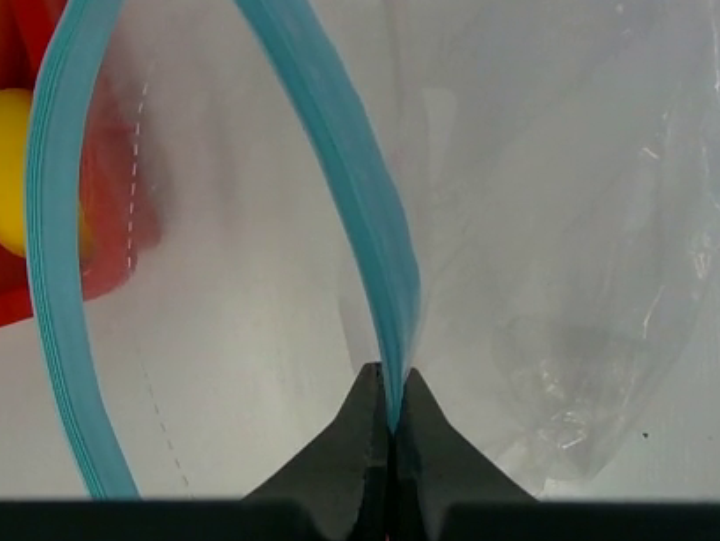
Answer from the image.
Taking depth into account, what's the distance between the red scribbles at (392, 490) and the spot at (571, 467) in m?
I don't see the red scribbles anywhere in the frame.
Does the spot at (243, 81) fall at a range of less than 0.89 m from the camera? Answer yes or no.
yes
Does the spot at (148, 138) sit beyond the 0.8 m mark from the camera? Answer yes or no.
no
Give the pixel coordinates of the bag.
(587, 180)
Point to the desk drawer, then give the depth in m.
No desk drawer in view, so I can't say.
